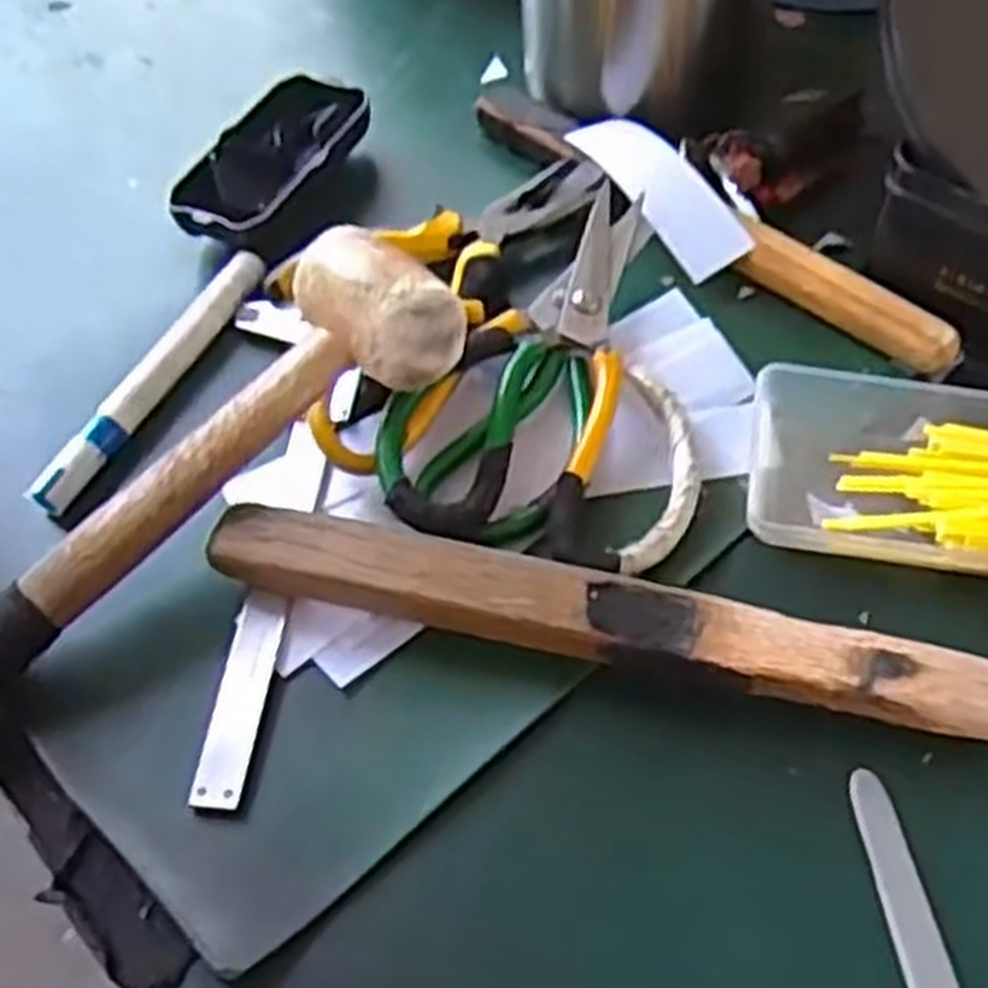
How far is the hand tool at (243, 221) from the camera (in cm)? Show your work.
Edge pixels: (328, 82), (34, 503)
Physical size across the view ≈ 22.4 cm
Size in the image = √((328 − 34)² + (503 − 82)²) = 513 px
Focal length ≈ 1080 px
Distance from the camera = focal length × physical size / size in the image = 1080 × 22.4 / 513 = 47.2 cm
